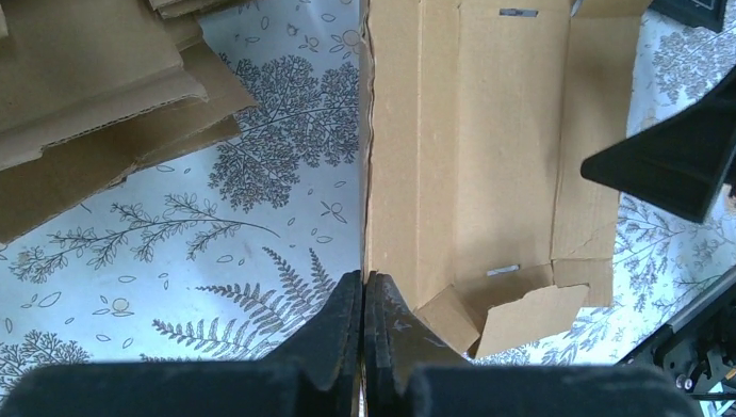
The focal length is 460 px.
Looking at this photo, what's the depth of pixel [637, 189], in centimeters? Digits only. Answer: 27.6
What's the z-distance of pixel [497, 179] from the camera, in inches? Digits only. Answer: 12.3
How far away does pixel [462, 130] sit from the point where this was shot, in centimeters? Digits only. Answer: 29.6
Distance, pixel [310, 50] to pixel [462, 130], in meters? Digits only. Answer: 0.107
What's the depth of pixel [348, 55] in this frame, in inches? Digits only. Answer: 11.2
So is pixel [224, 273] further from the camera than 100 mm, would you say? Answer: Yep.
